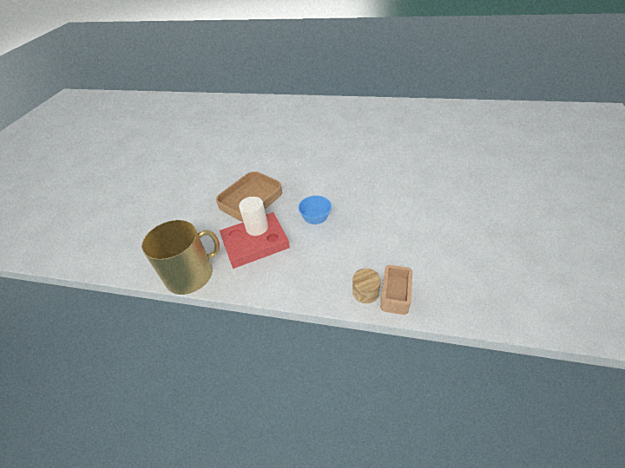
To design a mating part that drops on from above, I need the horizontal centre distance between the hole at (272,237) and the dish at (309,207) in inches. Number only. 4.8
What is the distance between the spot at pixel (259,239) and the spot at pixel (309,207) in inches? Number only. 6.0
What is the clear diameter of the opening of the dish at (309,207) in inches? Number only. 2.7
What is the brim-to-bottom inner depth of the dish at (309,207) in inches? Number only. 1.0
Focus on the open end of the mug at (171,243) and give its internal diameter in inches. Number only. 3.7
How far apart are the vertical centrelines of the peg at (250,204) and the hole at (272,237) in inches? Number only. 1.9
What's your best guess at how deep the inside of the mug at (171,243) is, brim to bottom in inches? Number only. 4.0
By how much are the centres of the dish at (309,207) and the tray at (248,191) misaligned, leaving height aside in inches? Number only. 6.8
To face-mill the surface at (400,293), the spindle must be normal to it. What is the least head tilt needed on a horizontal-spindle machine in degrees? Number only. 90
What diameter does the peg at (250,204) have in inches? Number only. 1.9
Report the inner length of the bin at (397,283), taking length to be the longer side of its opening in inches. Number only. 2.6
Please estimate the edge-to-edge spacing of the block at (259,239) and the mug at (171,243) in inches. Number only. 0.5
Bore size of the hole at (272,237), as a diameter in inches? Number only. 1.0
